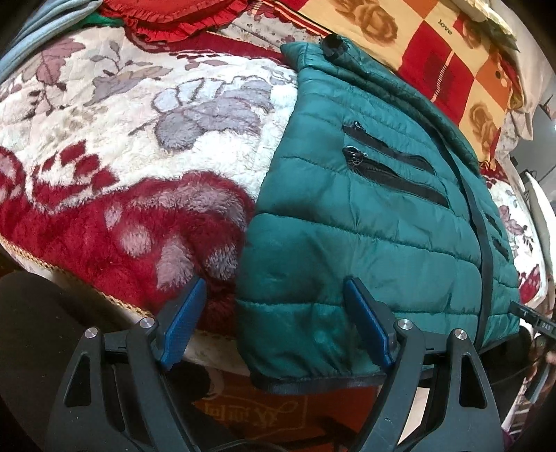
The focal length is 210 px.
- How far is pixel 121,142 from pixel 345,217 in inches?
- roughly 7.1 inches
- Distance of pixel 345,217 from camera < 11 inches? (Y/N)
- Y
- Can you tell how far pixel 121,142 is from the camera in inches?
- roughly 5.3 inches
